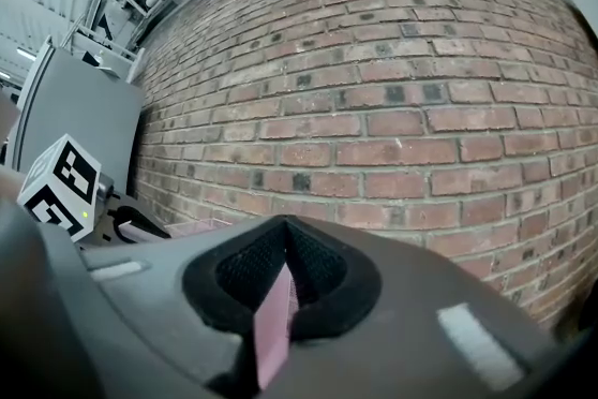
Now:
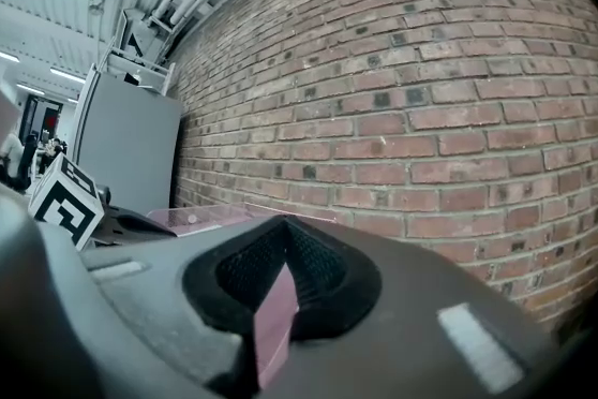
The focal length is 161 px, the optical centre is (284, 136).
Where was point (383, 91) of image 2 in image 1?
[395, 84]
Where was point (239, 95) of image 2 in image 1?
[212, 83]
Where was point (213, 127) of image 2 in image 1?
[178, 120]
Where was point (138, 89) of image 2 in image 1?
[97, 71]
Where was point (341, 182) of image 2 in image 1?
[345, 197]
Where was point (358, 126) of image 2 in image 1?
[367, 123]
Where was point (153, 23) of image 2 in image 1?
[128, 4]
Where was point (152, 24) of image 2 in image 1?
[127, 5]
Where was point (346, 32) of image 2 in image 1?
[349, 17]
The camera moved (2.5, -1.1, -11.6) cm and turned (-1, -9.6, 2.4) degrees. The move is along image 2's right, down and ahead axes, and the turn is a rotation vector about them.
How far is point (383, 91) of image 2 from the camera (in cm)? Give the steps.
Match in image 1: (395, 84)
Lens distortion: too large to triangulate
Depth by eye ≈ 36.1 cm
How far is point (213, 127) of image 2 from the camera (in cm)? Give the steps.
Match in image 1: (178, 120)
Lens distortion: too large to triangulate
Depth by eye ≈ 74.5 cm
